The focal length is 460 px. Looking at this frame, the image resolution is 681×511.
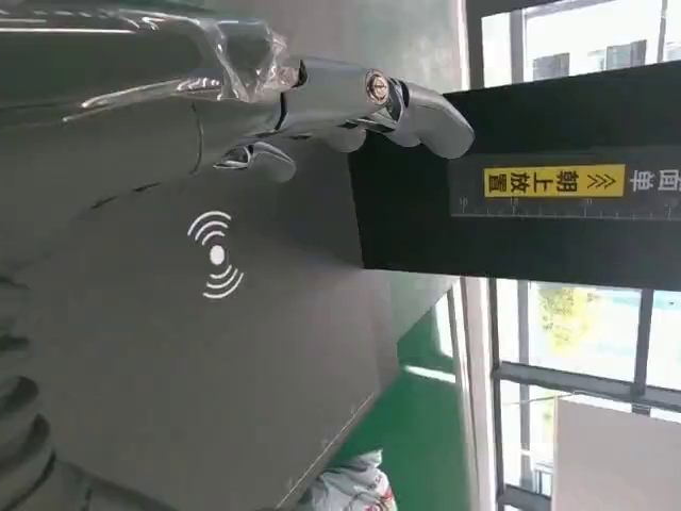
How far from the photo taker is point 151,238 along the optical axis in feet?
0.79

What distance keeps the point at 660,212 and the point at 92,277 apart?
1.117 feet

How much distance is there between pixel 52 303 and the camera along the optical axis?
7.78 inches

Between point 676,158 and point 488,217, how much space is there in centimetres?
12.6

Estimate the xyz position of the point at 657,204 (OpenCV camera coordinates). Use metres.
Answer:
(0.210, -0.034, 0.301)

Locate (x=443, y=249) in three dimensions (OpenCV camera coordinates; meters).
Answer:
(0.088, -0.005, 0.393)

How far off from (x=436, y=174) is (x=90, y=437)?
292mm

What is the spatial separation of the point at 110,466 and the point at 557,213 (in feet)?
1.05

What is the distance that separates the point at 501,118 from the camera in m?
0.33

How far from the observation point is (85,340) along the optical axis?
212 mm

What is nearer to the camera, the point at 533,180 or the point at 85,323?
the point at 85,323

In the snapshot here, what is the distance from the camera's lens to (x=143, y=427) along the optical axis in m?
0.24

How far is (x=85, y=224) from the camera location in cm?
21.0

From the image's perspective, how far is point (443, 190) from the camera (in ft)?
1.23

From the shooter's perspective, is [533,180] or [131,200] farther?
[533,180]

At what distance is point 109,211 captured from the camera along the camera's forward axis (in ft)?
0.72

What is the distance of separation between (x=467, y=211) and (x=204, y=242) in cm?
20.7

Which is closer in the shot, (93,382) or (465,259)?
(93,382)

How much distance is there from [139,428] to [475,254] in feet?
0.89

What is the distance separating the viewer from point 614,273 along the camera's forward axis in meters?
0.33

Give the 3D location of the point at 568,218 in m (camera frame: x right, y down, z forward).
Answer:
(0.166, -0.027, 0.332)
